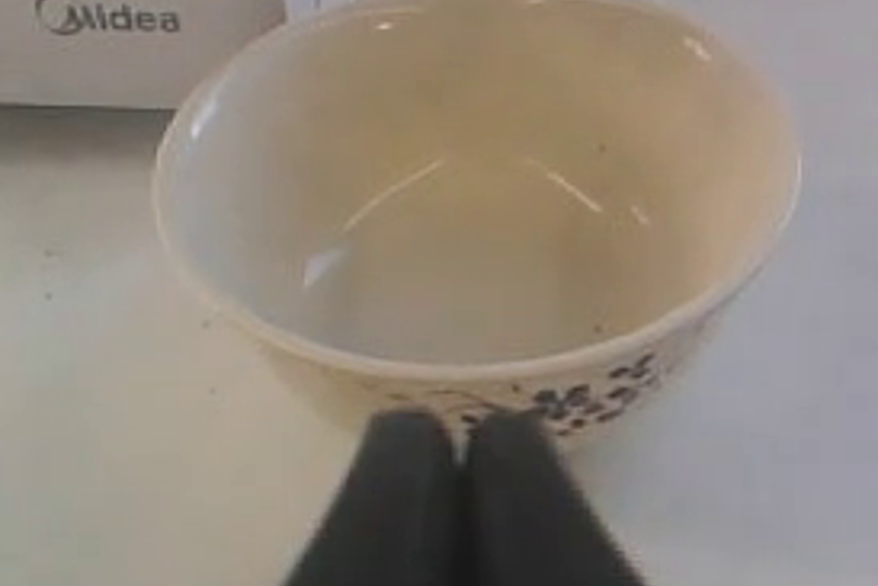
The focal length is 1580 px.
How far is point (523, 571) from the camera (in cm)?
9.2
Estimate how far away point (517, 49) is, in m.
0.364
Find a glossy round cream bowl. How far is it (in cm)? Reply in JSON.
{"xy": [475, 193], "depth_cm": 37.5}
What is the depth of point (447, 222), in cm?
37.3
